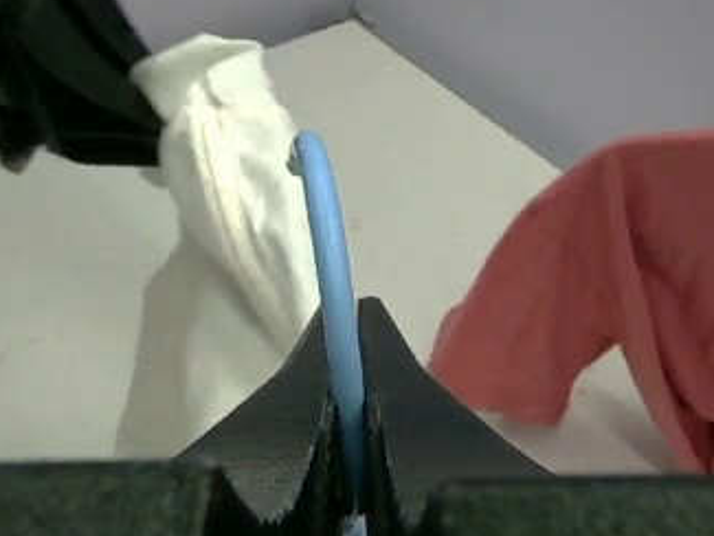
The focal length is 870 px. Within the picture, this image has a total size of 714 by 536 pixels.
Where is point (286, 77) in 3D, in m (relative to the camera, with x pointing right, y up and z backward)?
(-0.084, 0.227, -1.016)

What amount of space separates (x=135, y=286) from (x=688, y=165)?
0.492 metres

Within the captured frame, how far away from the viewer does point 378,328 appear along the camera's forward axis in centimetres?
13.1

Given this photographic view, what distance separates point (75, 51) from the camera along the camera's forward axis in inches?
13.43

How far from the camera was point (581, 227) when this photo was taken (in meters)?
0.518

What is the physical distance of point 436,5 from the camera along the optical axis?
102.5cm

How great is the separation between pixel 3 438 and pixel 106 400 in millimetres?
78

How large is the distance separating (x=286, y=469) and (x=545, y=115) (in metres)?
0.927

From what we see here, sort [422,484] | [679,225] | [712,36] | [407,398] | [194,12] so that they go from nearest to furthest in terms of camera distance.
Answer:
[422,484]
[407,398]
[679,225]
[712,36]
[194,12]

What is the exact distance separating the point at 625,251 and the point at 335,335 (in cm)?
42.7

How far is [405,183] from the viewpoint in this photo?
35.56 inches

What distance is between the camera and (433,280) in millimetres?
811

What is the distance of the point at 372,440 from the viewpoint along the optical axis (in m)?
0.093

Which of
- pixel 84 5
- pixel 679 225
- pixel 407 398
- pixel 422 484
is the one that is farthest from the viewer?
pixel 679 225

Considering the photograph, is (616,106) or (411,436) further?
(616,106)

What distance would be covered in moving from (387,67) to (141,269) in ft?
1.410

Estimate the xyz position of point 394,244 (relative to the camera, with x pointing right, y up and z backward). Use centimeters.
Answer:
(3.6, 2.3, -83.8)

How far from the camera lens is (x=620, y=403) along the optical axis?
73.1cm

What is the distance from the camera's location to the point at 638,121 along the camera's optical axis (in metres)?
0.866

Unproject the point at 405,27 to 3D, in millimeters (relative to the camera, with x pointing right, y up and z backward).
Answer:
(62, 308, -1086)

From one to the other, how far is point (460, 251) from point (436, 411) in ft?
2.462

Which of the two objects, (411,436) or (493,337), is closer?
(411,436)

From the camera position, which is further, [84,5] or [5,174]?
[5,174]
